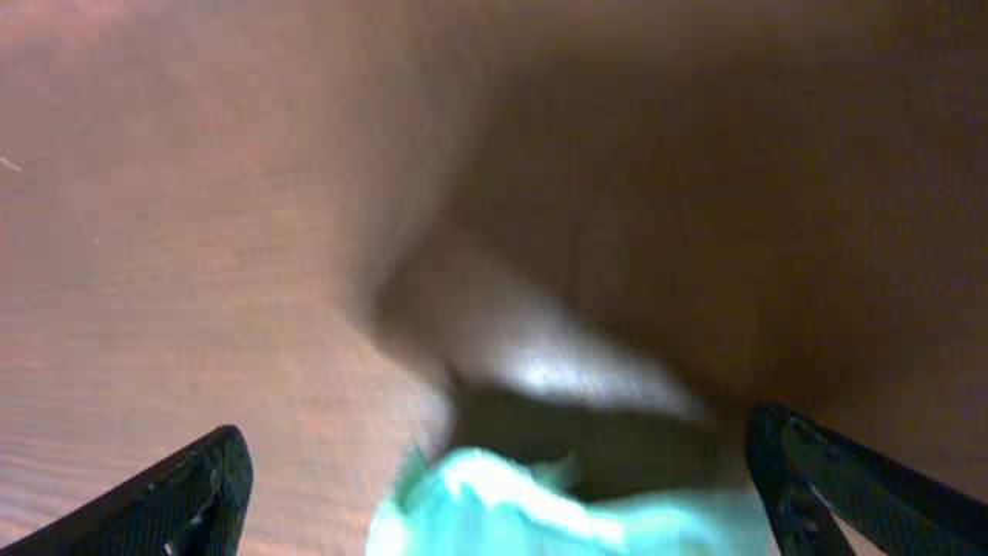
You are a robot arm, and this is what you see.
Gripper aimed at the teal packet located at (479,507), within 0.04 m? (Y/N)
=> Y.
